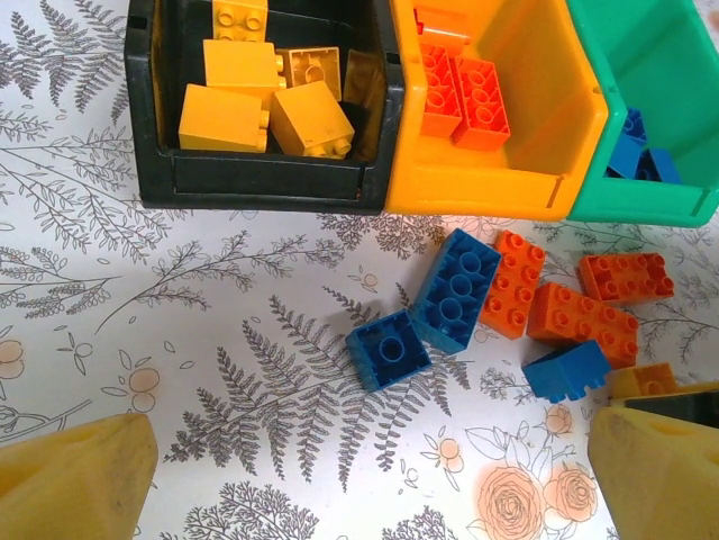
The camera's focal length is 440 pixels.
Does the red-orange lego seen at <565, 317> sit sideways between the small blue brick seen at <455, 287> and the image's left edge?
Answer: no
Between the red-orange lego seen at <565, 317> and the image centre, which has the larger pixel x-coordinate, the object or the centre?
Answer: the object
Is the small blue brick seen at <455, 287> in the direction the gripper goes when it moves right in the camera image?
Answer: yes
